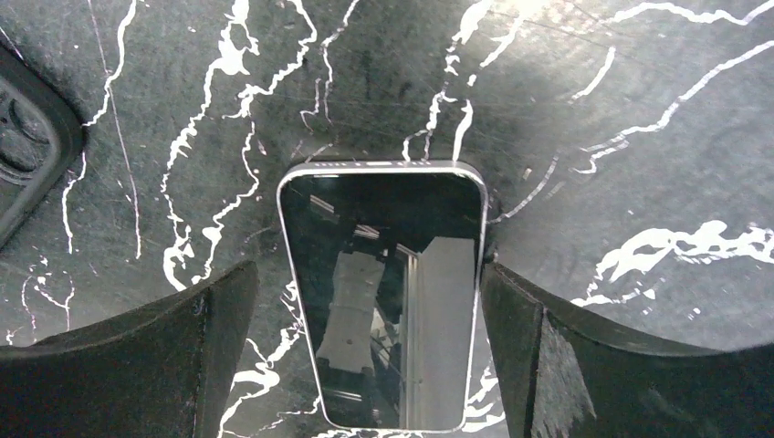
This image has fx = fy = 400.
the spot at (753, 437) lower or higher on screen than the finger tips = Lower.
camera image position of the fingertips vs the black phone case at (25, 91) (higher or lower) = Lower.
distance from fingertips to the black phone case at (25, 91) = 4.8 in.
